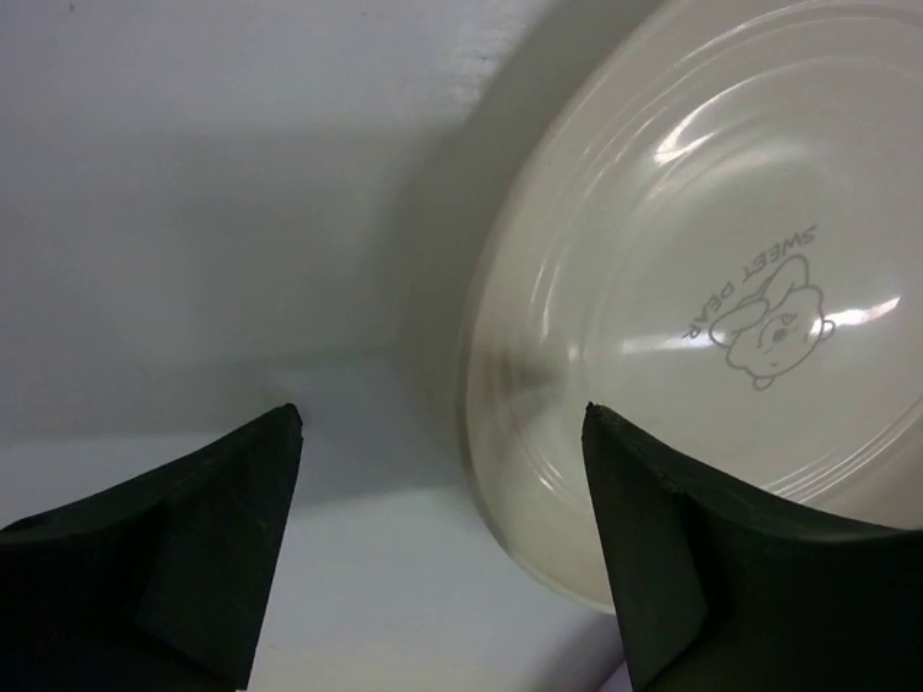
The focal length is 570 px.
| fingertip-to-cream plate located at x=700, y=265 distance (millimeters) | 80 |
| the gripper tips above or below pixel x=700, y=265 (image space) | below |
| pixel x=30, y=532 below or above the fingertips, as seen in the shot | below |
